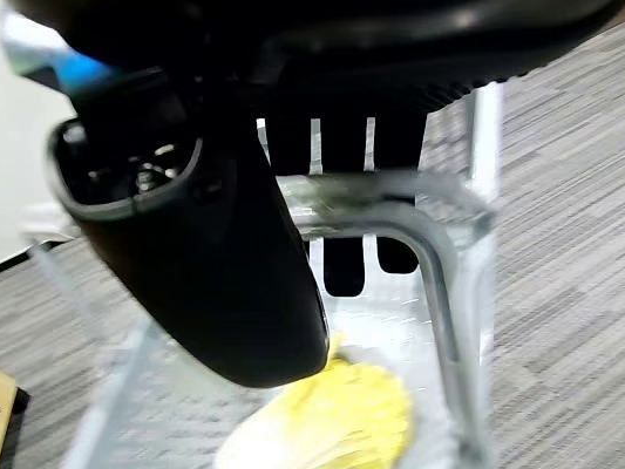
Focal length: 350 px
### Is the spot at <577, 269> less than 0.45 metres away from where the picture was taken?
No.

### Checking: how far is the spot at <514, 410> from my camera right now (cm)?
It's roughly 63.1 centimetres from the lens.

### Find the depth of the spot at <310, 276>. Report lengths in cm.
That's 7.3 centimetres.

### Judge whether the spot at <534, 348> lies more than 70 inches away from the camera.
No.

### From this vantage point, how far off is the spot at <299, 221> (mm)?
That's 101 millimetres.

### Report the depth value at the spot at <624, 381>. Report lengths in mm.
It's 604 millimetres away.

